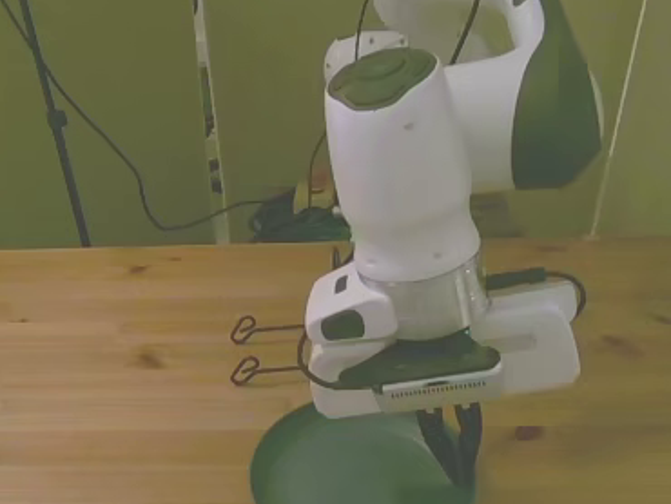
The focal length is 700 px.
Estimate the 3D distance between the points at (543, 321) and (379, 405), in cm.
13.6
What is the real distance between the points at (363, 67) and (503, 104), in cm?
10.4
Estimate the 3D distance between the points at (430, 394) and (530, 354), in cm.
7.8
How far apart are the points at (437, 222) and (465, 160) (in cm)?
4.2
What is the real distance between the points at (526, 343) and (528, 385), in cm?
3.5
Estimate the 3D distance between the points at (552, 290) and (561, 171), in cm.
8.1
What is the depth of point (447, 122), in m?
0.416
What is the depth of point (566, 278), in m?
0.482
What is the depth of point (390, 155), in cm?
41.2
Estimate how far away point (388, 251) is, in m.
0.449
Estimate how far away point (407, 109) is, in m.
0.403
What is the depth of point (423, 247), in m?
0.442
